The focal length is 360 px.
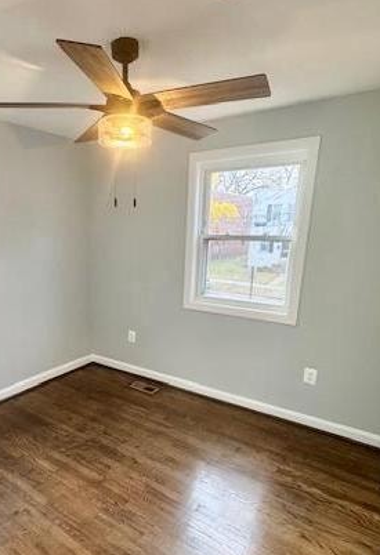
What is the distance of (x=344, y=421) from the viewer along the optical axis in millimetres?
2691

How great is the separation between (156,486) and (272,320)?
1518 millimetres

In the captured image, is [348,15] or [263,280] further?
[263,280]

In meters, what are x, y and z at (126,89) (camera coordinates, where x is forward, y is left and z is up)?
(1.68, 0.29, 0.80)

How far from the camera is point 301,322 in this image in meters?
2.80

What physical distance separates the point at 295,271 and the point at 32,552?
7.88 feet

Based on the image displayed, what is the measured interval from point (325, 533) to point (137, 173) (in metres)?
3.02

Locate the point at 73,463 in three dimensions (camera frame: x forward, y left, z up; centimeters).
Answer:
(219, 77, -124)

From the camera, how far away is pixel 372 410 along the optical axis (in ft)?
8.50

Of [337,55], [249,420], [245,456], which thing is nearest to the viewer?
[337,55]

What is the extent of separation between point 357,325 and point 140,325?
1917 mm

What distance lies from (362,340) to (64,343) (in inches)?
106

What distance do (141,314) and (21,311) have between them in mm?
1125

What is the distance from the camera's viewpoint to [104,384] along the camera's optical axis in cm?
339

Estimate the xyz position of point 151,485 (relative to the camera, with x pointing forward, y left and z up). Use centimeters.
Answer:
(204, 24, -128)

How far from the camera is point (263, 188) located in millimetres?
2956

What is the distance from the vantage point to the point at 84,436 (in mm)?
2501

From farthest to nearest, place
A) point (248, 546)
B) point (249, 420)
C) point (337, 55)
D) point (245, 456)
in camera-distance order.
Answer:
point (249, 420) > point (245, 456) > point (337, 55) > point (248, 546)

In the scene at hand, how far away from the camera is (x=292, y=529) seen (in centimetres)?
180

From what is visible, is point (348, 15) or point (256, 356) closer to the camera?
point (348, 15)

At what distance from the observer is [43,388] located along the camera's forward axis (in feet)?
10.6

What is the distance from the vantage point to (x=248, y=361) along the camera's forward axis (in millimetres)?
3047

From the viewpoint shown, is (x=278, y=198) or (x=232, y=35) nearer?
(x=232, y=35)
